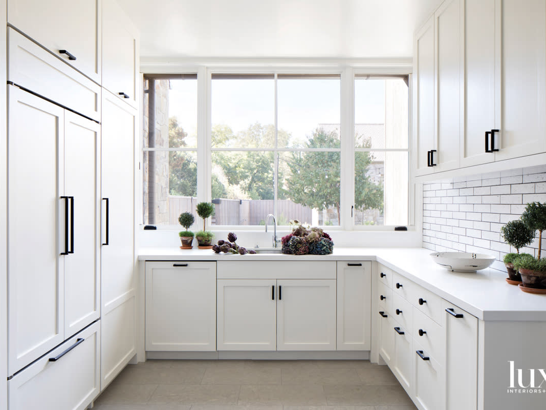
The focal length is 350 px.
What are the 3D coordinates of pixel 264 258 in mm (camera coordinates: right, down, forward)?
(-69, 426, 2860)

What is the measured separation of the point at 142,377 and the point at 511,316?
2.45m

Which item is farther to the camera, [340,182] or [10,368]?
[340,182]

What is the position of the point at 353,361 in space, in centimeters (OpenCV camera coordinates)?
(67, 128, 290)

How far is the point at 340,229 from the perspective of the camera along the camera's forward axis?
3.50m

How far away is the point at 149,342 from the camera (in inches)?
114

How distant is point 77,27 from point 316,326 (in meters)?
2.56

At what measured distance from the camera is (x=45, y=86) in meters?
1.66

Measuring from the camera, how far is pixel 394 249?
10.5 feet

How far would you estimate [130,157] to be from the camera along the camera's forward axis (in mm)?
2715

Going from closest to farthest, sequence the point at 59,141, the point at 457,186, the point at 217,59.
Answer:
the point at 59,141 → the point at 457,186 → the point at 217,59

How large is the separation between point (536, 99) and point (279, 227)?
7.73 feet

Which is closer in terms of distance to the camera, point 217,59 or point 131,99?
point 131,99

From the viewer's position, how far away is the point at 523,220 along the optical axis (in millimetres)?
1734

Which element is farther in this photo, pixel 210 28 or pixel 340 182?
pixel 340 182

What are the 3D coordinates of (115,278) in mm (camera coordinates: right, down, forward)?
(-1079, 502, 2465)

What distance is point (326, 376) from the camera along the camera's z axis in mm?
2644

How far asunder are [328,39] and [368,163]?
1219mm

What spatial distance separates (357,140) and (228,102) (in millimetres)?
1344

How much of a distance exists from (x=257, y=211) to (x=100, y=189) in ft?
5.25

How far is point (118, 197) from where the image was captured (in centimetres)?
249

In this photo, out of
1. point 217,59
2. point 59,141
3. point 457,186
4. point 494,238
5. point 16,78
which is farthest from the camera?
point 217,59

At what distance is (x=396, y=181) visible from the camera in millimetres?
3521
